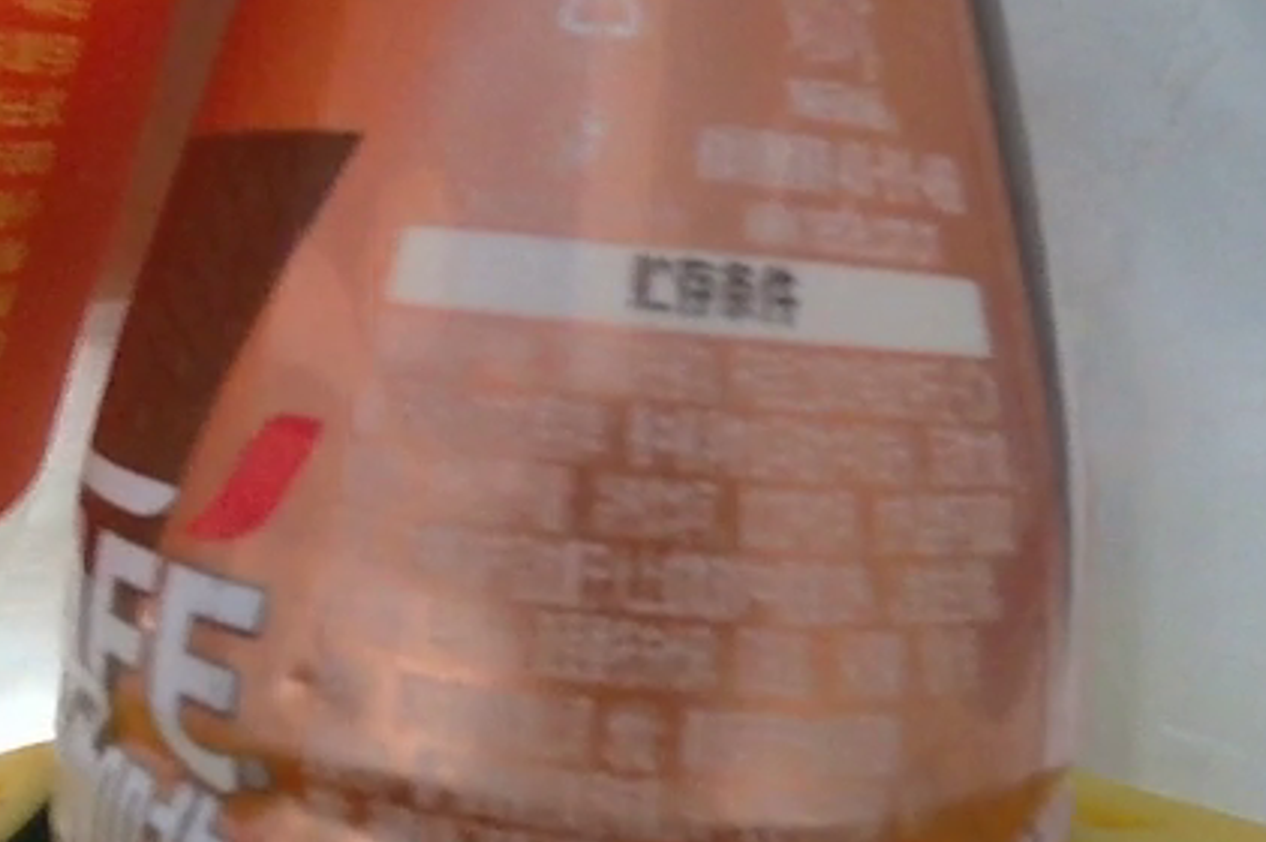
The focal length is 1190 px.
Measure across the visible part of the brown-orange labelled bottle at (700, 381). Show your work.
Actual size ≈ 5.1 cm
Edge pixels: (112, 381), (1057, 381)
Apparent size = 1057 − 112 = 945 px
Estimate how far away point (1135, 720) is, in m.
0.097
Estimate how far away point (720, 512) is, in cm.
5.2
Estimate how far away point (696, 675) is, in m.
0.051
